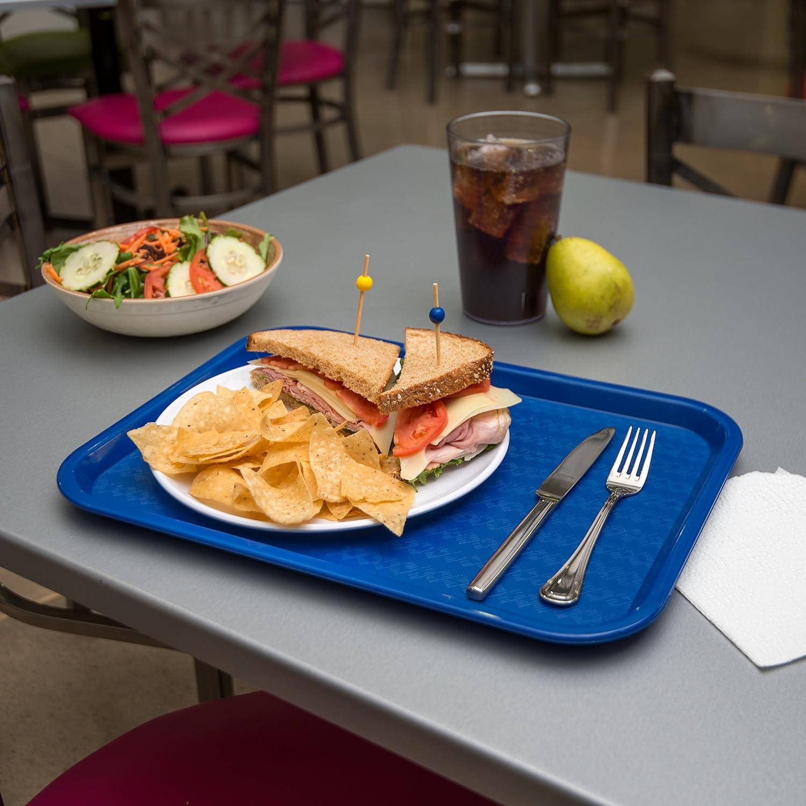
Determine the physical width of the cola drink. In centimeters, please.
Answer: It's about 7.6 centimetres across.
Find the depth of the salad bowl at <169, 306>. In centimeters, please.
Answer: It's about 99.7 centimetres away.
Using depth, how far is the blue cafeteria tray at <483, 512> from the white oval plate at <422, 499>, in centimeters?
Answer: About 3.9 centimetres, straight-line.
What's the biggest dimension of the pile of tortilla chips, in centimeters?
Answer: That's around 17.5 centimetres.
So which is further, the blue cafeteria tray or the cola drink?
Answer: That would be the cola drink.
